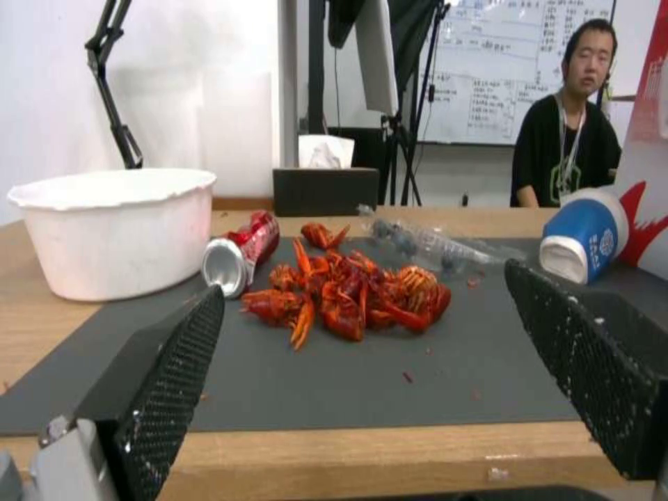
What distance separates the written-on whiteboard @ (495,65) from the camera (inches)? Reply in plain English.
The depth is 96.4 inches.

which is nearer, pixel (133,185) or pixel (249,381)
Reply in plain English.
The nearer one is pixel (249,381).

From where this photo was taken, how far away is pixel (568,141) (inches)? Reply in plain English.
Looks like 67.7 inches.

